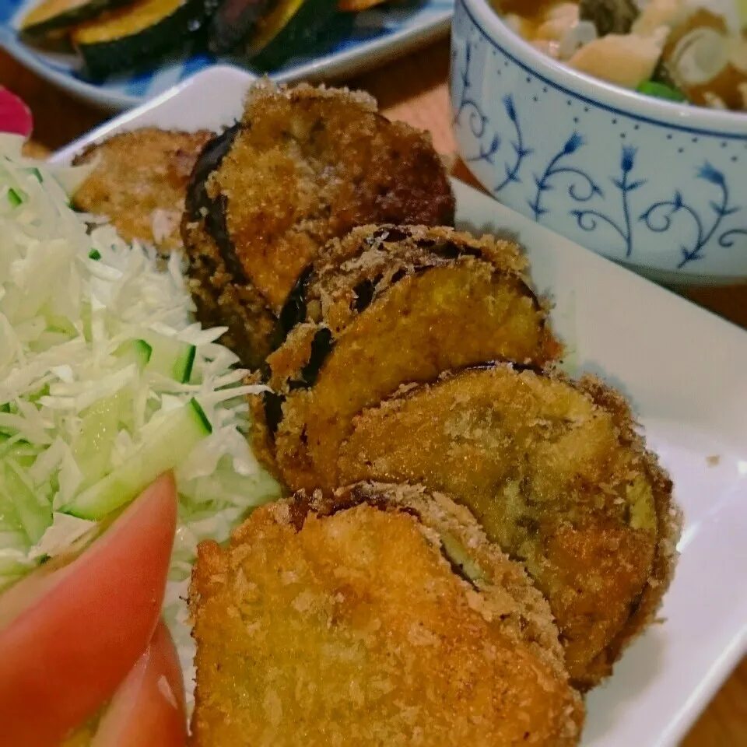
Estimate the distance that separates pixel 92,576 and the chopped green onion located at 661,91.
23.4 cm
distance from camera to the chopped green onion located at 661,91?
41.5 cm
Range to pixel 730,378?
40.4 cm
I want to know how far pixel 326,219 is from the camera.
40.7 cm
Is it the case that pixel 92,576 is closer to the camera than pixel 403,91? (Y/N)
Y
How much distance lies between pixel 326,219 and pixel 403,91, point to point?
16.7 cm
